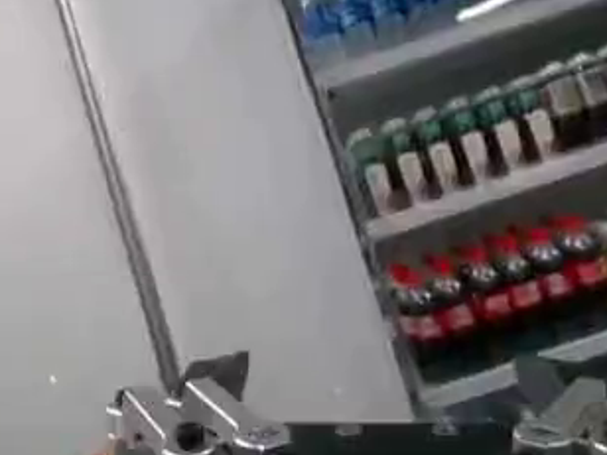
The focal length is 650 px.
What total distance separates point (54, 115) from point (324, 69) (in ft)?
3.41

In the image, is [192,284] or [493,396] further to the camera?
[192,284]

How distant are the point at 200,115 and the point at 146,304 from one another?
1.896 feet

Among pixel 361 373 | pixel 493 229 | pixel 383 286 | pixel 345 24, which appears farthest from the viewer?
pixel 361 373

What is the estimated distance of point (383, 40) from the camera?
141.1 cm

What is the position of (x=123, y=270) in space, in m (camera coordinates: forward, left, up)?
(1.956, 0.526, -0.126)

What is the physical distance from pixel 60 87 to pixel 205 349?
89.9cm

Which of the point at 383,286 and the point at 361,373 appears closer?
the point at 383,286

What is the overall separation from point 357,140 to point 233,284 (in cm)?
71.7

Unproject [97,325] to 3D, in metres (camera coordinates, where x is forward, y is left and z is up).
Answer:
(1.958, 0.600, -0.287)

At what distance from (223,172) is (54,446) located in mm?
938

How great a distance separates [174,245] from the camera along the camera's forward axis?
76.67 inches

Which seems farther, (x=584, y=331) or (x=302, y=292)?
(x=302, y=292)

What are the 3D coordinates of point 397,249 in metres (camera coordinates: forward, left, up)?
(1.633, -0.238, -0.054)

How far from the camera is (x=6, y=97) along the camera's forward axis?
2001mm

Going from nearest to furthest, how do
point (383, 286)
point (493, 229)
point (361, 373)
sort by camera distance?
point (383, 286)
point (493, 229)
point (361, 373)

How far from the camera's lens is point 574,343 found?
123.5 cm

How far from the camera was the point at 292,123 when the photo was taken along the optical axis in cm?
191.5

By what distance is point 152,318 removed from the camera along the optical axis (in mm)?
1939

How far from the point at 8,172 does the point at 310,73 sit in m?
1.18

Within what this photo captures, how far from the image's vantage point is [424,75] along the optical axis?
60.35 inches

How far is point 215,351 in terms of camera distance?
1.92 metres

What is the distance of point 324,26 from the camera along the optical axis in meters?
1.39
